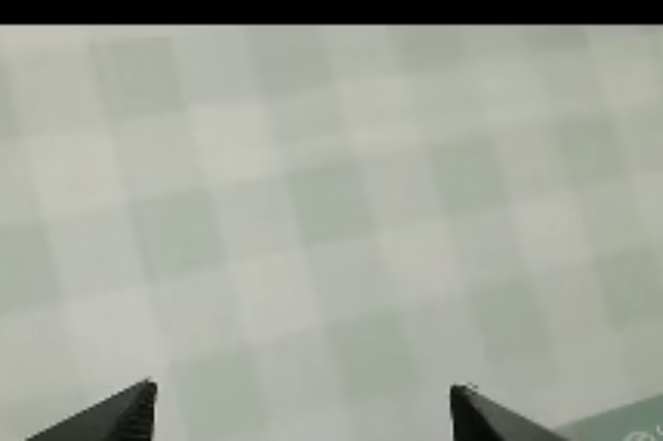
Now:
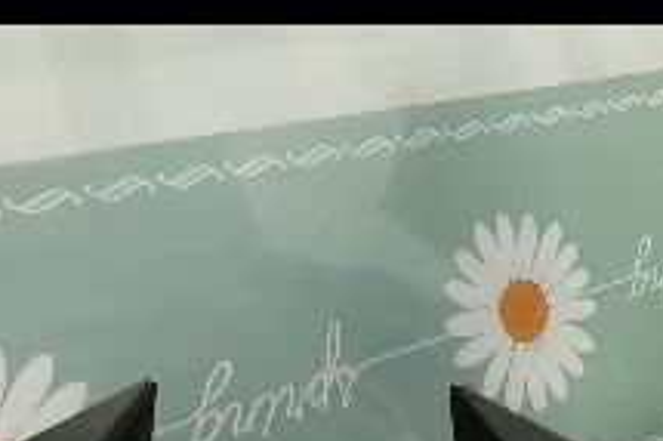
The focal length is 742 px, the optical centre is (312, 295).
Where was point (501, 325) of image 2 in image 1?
out of view
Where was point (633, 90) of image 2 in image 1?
out of view
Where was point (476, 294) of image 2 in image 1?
out of view
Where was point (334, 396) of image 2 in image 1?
out of view
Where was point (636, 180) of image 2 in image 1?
out of view
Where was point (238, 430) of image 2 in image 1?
out of view
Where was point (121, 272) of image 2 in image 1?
out of view
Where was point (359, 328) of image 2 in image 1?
out of view
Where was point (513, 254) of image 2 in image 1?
out of view
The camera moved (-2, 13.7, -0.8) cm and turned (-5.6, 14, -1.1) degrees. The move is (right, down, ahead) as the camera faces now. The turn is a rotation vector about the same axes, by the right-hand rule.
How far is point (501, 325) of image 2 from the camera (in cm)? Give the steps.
Same point in image 1: out of view, so can't triangulate
Estimated depth ≈ 44.6 cm
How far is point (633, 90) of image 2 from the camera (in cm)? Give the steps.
Same point in image 1: out of view, so can't triangulate
Estimated depth ≈ 50.9 cm
